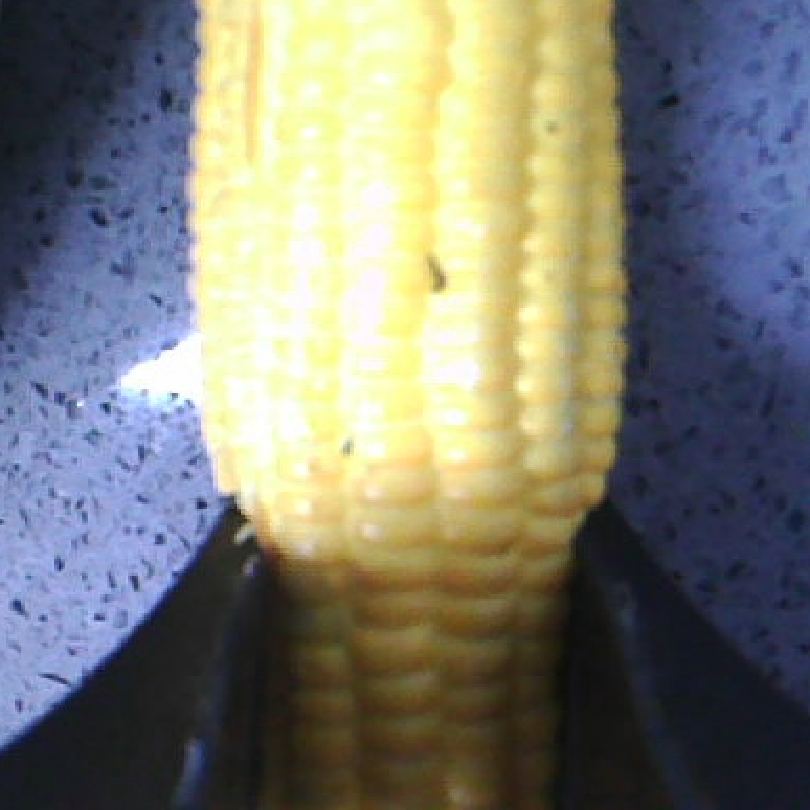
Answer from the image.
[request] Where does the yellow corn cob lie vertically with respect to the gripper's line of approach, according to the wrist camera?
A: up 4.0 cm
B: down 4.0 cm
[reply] A
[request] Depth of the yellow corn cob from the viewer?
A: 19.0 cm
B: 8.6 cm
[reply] B
